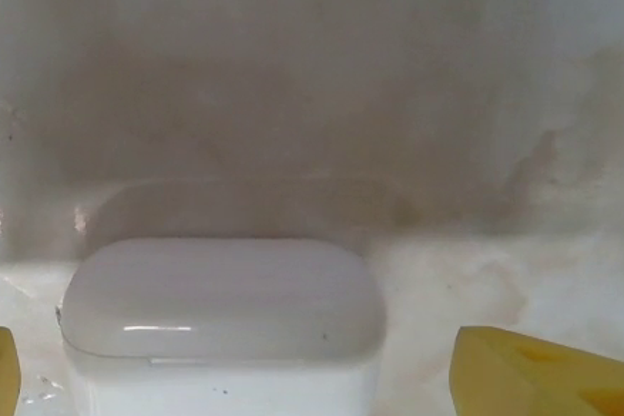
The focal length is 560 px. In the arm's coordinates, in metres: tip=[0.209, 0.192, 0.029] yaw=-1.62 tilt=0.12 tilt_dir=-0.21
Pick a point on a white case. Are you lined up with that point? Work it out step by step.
White case: at (221, 342)
Going straight down, the gripper lands at: (235, 343)
Gap right in the picture ≈ -0.003 m
Gap up in the picture ≈ 0.000 m
Picture right, in the arm's axes = (cos(yaw), sin(yaw)) = (cos(-1.62), sin(-1.62)) = (-0.049, -0.999)
Picture up, in the arm's axes = (-sin(yaw), cos(yaw)) = (0.999, -0.049)
Move = gap right · picture right + gap up · picture up = -0.003 · (-0.049, -0.999) + 0.000 · (0.999, -0.049) = (0.000, 0.003) m
Target = tip + move = (0.209, 0.192) + (0.000, 0.003) = (0.209, 0.195) m
Distance to move = √(0.000² + 0.003²) = 0.003 m
Lined up (within 0.02 m)? 0.003 < 0.02, so yes
